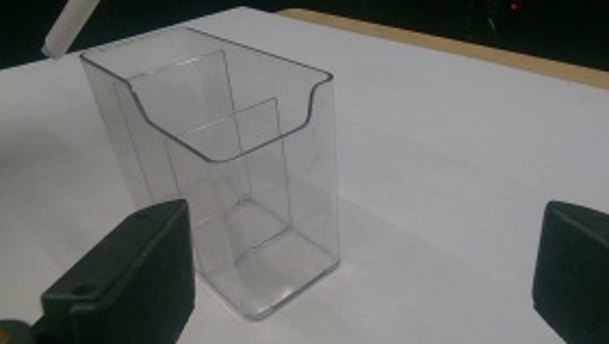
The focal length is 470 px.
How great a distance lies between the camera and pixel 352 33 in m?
0.600

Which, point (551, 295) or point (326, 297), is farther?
point (326, 297)

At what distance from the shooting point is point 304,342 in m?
0.201

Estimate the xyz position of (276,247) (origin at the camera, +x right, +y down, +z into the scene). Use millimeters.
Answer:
(-12, 33, 202)

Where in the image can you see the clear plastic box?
(224, 165)

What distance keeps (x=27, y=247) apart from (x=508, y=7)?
7.494 feet

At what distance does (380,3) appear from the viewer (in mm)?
1647

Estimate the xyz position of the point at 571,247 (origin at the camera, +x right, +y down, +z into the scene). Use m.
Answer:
(0.048, 0.014, 0.084)

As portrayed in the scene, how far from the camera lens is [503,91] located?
16.25 inches

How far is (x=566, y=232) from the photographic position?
0.279 feet

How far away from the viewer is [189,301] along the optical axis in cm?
9.4

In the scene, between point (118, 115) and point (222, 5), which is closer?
point (118, 115)

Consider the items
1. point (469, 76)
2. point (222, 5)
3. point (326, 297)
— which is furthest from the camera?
point (222, 5)

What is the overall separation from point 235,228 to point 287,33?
480mm

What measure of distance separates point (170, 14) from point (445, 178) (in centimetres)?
63.8

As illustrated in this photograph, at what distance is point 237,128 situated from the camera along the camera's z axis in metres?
0.224

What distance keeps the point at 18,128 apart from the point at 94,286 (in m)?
0.419

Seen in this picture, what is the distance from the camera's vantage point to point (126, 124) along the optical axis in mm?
222
